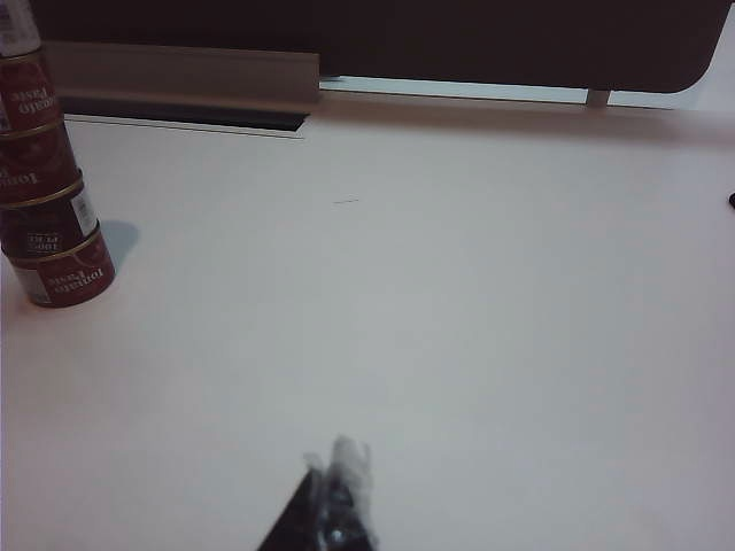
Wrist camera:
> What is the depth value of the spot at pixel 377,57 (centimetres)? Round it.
Roughly 62 centimetres
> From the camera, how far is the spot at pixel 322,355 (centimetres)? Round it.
Roughly 29 centimetres
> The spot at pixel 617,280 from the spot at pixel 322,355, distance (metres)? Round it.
Roughly 0.20 metres
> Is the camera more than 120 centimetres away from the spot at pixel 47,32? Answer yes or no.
No
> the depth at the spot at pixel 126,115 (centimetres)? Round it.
Roughly 59 centimetres
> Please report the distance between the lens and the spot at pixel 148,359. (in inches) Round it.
Roughly 11 inches
